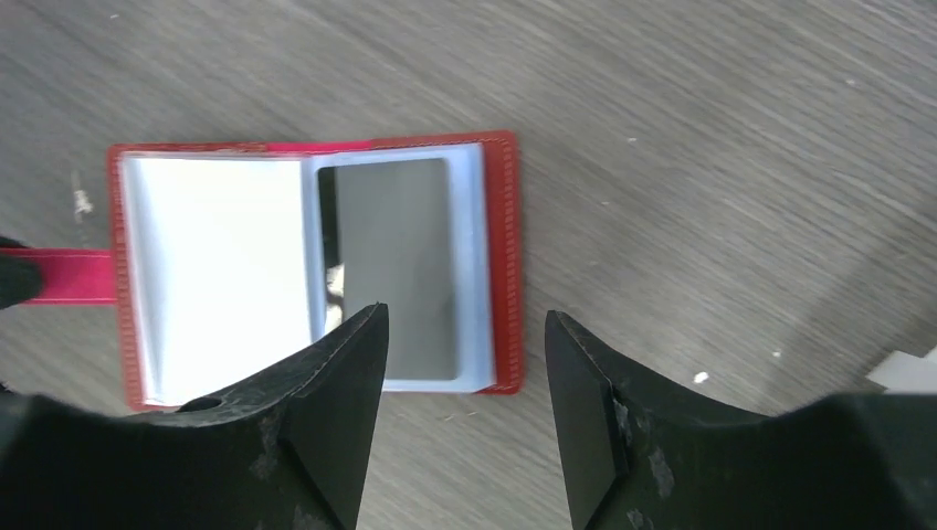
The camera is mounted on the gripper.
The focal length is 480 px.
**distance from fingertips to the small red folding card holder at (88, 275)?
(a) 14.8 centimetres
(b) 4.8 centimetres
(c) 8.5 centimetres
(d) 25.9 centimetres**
a

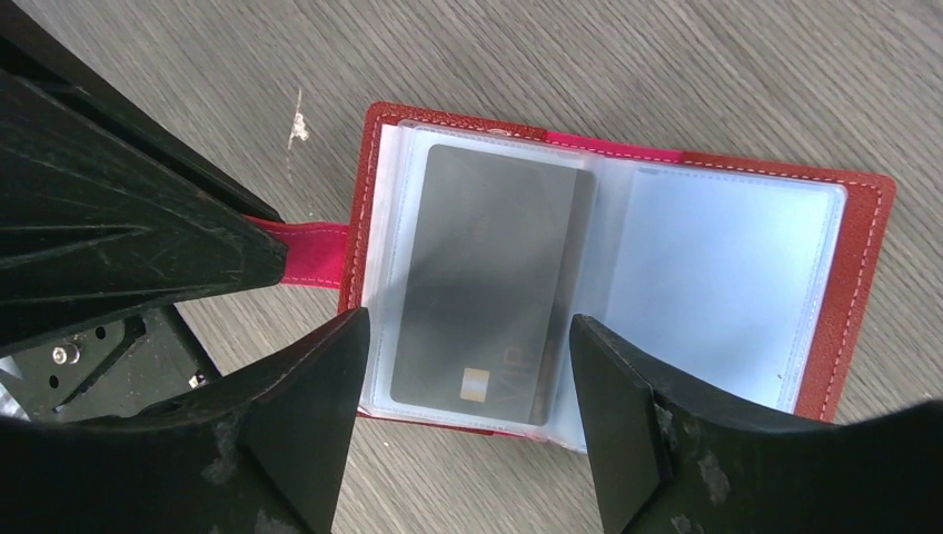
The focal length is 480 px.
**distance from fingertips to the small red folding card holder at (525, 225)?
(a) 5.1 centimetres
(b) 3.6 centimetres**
b

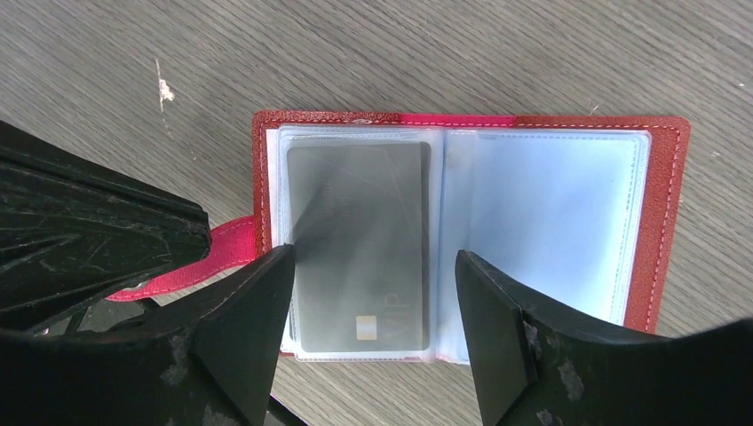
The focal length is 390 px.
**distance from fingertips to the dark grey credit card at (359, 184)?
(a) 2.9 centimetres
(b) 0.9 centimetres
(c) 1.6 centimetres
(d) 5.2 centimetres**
a

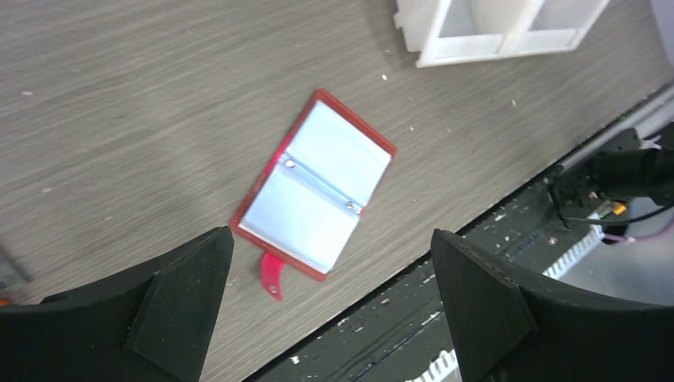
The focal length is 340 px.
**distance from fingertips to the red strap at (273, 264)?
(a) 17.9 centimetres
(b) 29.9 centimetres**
a

